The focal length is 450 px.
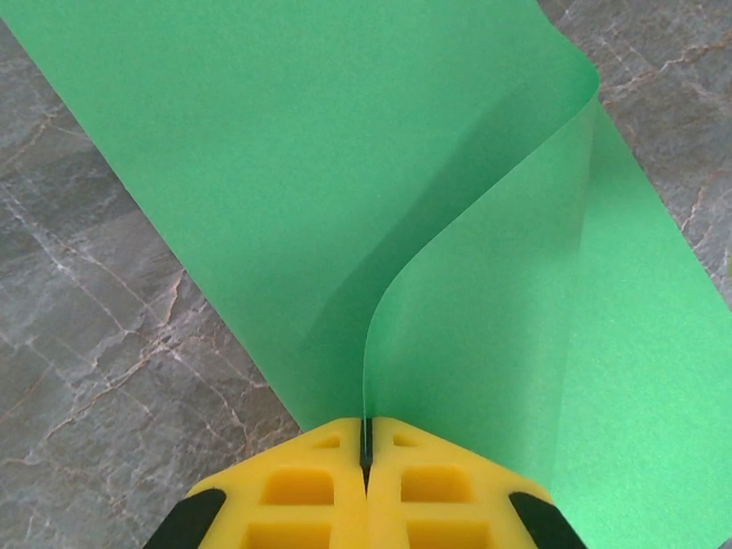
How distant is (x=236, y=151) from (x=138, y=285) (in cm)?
3.4

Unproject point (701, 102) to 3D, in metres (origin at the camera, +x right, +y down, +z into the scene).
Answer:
(0.079, -0.040, 0.103)

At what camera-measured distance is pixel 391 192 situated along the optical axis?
0.310 feet

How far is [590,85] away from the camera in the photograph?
0.100 m

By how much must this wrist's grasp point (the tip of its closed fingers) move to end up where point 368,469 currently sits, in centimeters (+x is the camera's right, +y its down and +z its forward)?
(0.0, -0.5, -2.4)

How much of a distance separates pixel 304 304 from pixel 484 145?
0.052 m

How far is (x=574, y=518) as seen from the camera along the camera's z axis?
0.328 ft

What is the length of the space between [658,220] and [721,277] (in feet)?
0.068

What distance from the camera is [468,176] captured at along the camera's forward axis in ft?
0.317

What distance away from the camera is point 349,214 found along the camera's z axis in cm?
9.4

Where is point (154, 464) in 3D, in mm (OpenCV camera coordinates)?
(-42, 39, 91)

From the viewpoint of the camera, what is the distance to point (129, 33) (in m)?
0.090

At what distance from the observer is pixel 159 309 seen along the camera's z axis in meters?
0.091

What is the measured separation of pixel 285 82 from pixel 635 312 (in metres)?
0.092

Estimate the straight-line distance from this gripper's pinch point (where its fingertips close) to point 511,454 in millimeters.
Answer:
32

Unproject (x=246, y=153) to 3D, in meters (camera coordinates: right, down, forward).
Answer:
(-0.023, -0.025, 0.092)

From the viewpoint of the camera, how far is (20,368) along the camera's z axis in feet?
0.290

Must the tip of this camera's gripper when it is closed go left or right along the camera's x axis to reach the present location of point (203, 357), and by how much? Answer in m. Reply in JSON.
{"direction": "left", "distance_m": 0.033}

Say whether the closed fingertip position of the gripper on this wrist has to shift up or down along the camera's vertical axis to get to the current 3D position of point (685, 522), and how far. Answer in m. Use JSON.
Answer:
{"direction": "down", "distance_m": 0.022}

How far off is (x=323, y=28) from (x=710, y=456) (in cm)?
12.9

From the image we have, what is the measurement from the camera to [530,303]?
0.319ft

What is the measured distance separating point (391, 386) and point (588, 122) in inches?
2.86
